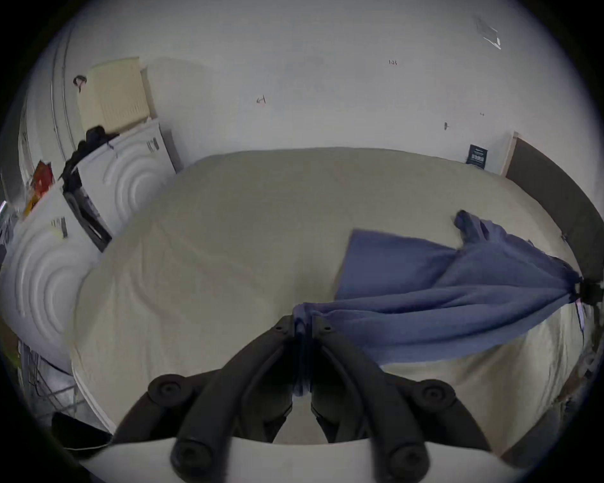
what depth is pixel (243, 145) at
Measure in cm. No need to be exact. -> 87 centimetres.
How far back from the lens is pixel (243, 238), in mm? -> 354 millimetres.
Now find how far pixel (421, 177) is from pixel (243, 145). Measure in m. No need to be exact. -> 0.88 metres.
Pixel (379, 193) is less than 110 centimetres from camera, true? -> Yes.
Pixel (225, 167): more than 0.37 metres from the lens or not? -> Yes.
